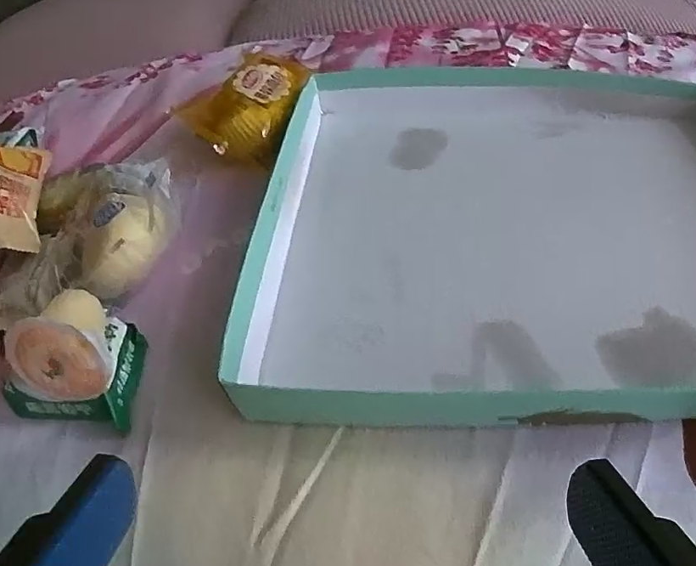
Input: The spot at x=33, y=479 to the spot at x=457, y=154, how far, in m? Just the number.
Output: 0.284
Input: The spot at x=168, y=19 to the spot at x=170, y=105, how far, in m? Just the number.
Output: 0.312
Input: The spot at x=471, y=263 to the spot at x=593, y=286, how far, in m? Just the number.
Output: 0.059
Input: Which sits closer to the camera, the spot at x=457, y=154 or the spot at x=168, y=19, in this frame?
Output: spot at x=457, y=154
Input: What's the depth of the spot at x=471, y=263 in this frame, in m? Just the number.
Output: 0.240
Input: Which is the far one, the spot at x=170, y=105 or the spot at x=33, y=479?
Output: spot at x=170, y=105
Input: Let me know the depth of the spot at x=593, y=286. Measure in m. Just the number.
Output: 0.221
